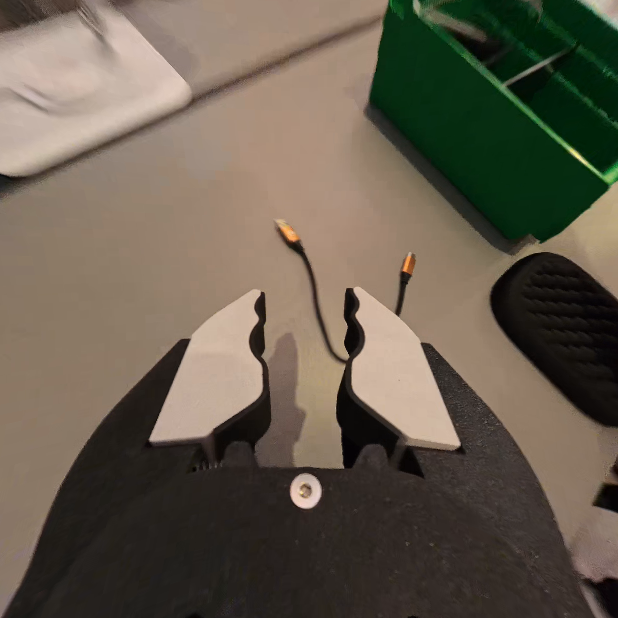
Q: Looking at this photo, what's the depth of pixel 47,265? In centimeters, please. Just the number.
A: 23.9
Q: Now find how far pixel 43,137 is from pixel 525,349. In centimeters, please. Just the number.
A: 54.7
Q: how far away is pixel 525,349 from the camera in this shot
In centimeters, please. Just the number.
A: 26.9
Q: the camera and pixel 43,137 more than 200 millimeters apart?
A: Yes
